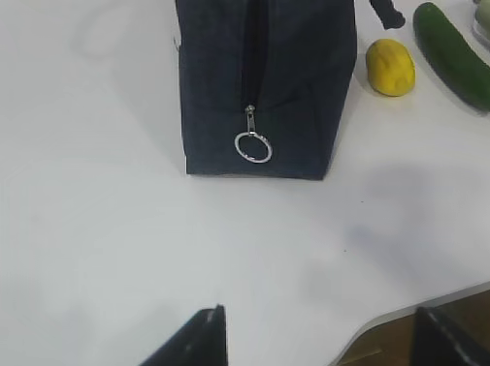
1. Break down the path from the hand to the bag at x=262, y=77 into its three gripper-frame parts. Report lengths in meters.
0.040m to the left; 0.041m up; 0.273m forward
